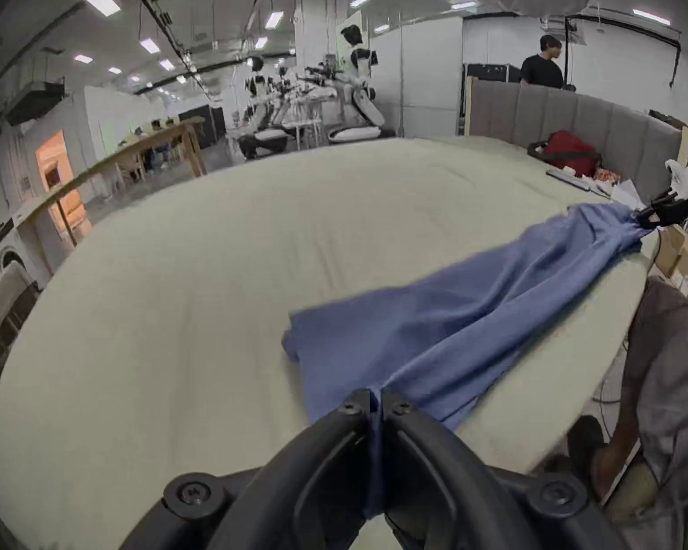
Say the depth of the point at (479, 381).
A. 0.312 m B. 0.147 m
B.
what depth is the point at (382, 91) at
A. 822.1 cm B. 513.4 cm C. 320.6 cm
C.
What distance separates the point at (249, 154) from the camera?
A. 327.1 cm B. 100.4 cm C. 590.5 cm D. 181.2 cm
A.
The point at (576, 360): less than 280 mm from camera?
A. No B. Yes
B.
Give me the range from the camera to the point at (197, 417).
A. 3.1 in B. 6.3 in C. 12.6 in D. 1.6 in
B.
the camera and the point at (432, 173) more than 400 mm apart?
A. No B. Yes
B.
